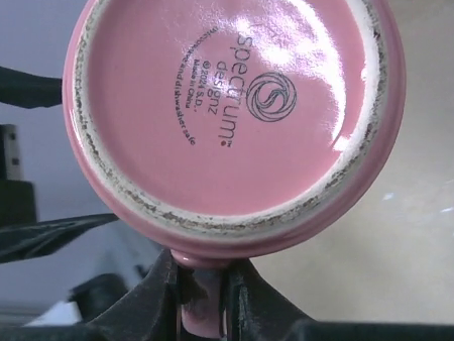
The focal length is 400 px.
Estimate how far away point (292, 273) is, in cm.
45.0
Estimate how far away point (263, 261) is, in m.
0.49
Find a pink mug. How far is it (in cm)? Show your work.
Position in the image: (234, 93)
Edge pixels: (65, 115), (401, 115)
Apparent span = 401 − 65 = 336 px
Physical span ≈ 8.3 cm
Depth = focal length × physical span / apparent span = 400 × 8.3 / 336 = 9.9 cm
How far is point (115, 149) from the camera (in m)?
0.10
